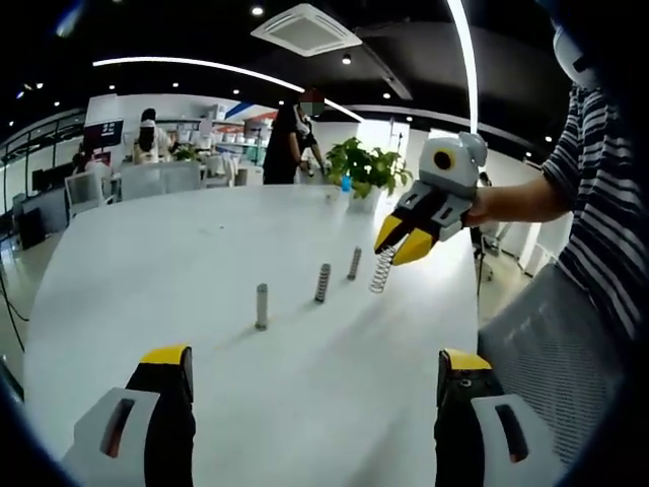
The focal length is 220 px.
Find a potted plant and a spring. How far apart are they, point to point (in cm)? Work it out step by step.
Potted plant: pixel (375, 171), depth ~ 84.4 cm
Spring: pixel (383, 264), depth ~ 20.5 cm
Difference in the image plane ~ 38.9 cm
Depth difference = 84.4 - 20.5 = 63.9 cm
Distance = sqrt(difference in the image plane**2 + depth difference**2) = sqrt(38.9**2 + 63.9**2) = 74.8 cm
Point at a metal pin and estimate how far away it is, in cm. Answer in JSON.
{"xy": [326, 271], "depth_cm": 27.7}
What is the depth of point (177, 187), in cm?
88.9
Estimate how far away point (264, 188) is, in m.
1.161
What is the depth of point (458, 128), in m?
3.755
